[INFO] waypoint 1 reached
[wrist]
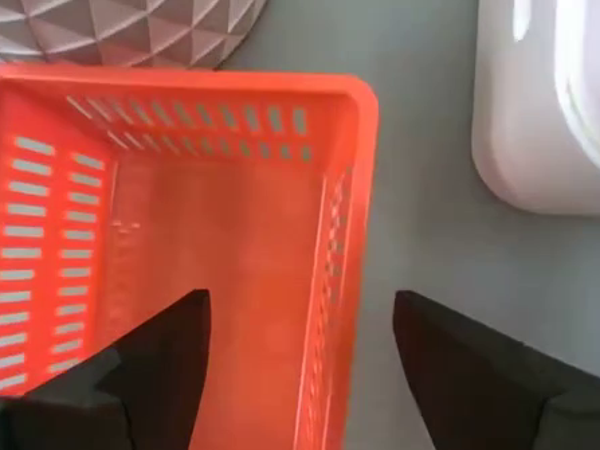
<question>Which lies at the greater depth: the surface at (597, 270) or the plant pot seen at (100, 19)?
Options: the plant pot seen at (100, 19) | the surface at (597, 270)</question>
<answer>the surface at (597, 270)</answer>
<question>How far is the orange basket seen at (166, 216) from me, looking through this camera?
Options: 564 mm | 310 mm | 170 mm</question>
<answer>170 mm</answer>
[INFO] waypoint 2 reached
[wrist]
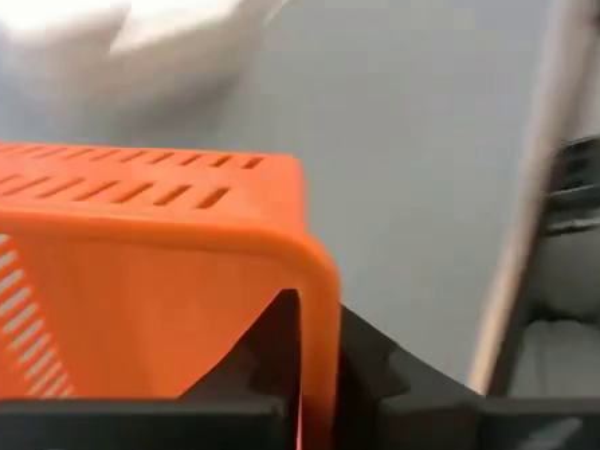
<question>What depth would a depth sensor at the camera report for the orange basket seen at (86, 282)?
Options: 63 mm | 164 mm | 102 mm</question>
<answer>164 mm</answer>
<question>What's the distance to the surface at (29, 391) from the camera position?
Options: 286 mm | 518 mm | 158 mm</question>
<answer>158 mm</answer>
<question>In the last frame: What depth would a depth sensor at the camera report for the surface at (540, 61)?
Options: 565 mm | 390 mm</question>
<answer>390 mm</answer>
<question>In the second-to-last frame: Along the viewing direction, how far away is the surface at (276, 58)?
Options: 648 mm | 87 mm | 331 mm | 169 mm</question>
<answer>169 mm</answer>
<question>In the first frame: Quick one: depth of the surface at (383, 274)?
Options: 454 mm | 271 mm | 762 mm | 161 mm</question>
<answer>161 mm</answer>
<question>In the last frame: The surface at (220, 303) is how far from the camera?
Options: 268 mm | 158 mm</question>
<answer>158 mm</answer>
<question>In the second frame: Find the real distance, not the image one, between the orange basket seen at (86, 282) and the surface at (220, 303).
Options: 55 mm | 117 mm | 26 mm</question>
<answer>55 mm</answer>
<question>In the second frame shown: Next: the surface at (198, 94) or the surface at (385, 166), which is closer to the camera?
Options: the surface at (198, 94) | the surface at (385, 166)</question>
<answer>the surface at (198, 94)</answer>
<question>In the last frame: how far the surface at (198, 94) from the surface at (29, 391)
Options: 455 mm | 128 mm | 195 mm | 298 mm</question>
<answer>195 mm</answer>
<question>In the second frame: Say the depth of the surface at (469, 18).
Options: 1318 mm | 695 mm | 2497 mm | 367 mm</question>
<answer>367 mm</answer>
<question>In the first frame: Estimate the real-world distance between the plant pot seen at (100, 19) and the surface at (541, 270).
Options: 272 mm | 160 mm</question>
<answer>160 mm</answer>
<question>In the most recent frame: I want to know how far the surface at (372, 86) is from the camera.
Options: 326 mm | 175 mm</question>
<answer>326 mm</answer>
